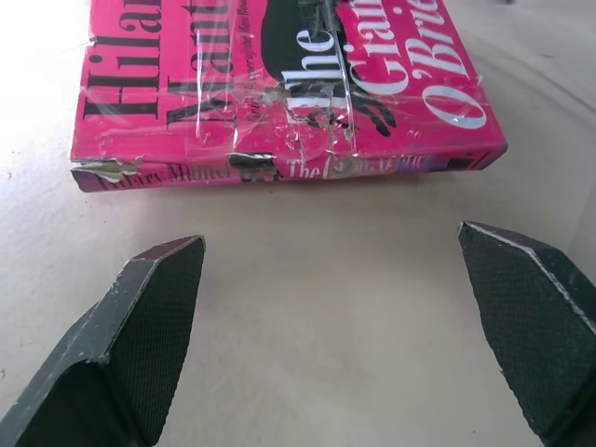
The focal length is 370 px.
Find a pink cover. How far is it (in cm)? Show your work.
Pixel: (203, 92)
Edge pixels: (79, 96), (477, 75)
Size in the image = √((477 - 79)² + (96 - 75)²) = 399 px
True size ≈ 18.6 cm
Depth = focal length × true size / size in the image = 370 × 18.6 / 399 = 17.2 cm
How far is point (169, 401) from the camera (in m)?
0.076
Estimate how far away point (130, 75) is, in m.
0.157
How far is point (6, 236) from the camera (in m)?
0.164
